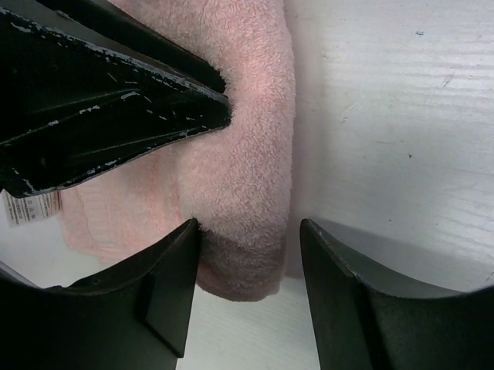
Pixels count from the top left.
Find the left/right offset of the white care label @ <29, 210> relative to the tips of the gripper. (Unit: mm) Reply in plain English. The sideways correction needed to align the end effector with the white care label @ <29, 210> is 162 mm left.
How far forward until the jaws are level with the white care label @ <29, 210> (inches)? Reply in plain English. The along-axis distance from the fingertips to the white care label @ <29, 210> works out to 1.8 in.
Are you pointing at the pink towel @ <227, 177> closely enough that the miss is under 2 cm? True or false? False
